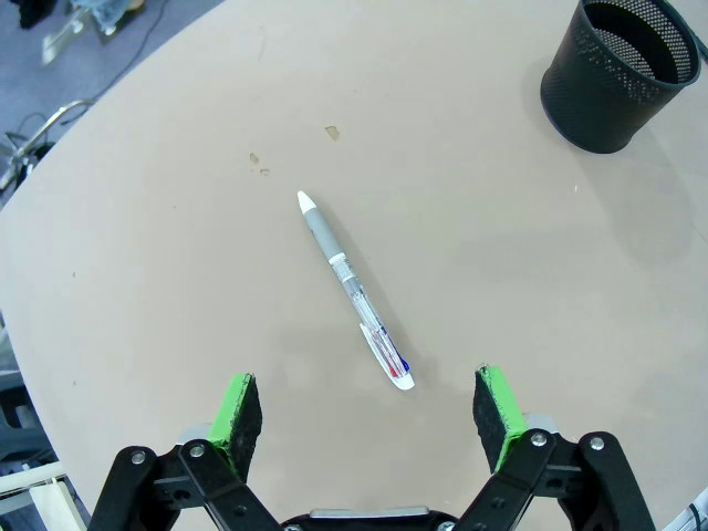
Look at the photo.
Of pixel <204, 323> and pixel <603, 299>, the camera is closer to pixel <603, 299>.
